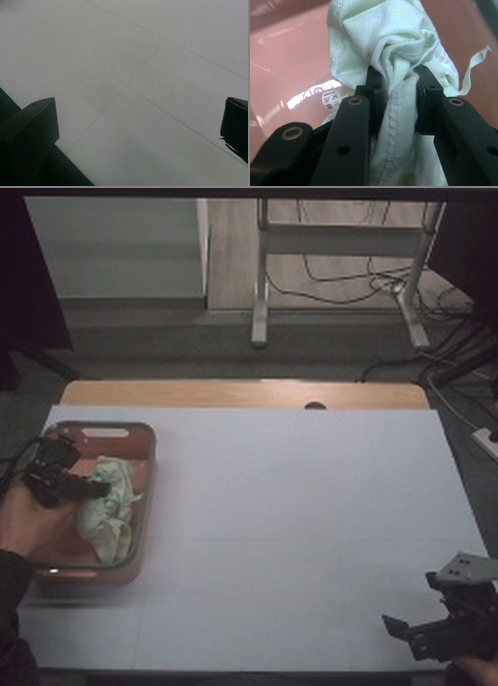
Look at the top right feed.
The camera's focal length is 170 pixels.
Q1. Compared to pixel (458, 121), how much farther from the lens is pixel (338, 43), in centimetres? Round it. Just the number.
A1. 5

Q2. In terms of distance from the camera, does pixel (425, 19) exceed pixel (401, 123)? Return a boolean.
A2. True

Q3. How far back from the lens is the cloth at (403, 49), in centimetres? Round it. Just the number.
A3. 10

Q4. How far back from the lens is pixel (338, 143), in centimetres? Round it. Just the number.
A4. 6

